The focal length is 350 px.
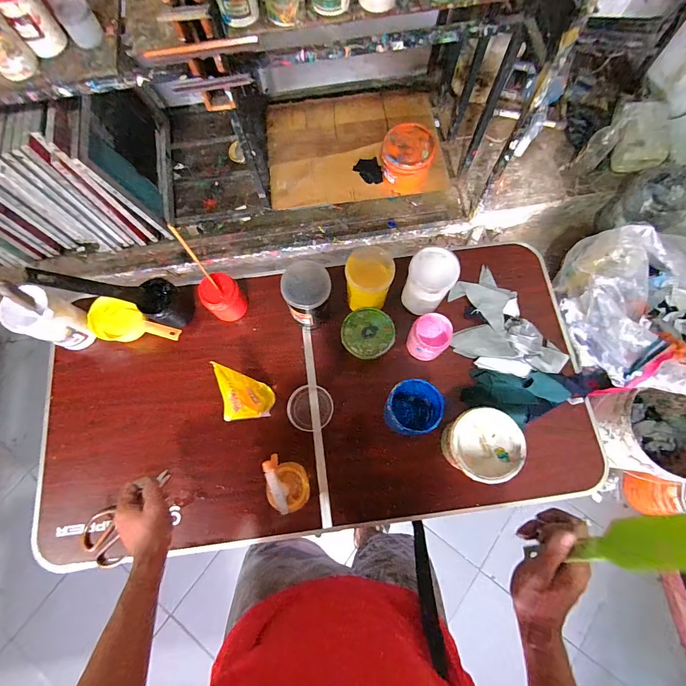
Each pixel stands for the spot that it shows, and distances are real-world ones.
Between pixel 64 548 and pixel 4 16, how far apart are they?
1.275 meters

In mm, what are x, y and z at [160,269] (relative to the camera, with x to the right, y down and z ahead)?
(-829, -336, 1577)

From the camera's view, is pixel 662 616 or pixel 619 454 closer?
pixel 619 454

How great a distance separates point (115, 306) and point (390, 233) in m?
1.148

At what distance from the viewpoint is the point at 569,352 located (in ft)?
2.565

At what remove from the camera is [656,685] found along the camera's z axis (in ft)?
3.960

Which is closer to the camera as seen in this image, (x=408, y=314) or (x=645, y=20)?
(x=408, y=314)

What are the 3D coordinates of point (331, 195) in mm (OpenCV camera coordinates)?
(-56, -693, 1627)

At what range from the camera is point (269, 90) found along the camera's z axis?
5.628ft

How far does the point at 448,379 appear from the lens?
0.805m

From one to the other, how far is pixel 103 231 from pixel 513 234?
1.861 meters

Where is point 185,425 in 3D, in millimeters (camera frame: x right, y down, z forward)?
(-351, 183, 773)

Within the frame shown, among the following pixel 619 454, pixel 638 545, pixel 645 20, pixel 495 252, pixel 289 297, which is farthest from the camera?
pixel 645 20

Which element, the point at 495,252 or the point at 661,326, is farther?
the point at 661,326

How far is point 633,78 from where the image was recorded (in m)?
1.517

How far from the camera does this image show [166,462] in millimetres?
748

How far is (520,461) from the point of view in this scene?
603 mm

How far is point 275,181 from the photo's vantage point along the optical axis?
5.461 feet

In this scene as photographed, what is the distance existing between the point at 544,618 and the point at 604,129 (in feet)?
5.825

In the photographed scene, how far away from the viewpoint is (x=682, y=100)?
144.6cm

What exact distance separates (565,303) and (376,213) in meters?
0.875

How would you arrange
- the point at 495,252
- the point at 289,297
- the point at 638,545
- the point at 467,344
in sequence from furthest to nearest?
the point at 495,252
the point at 467,344
the point at 289,297
the point at 638,545

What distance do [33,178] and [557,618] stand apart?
1.740 metres
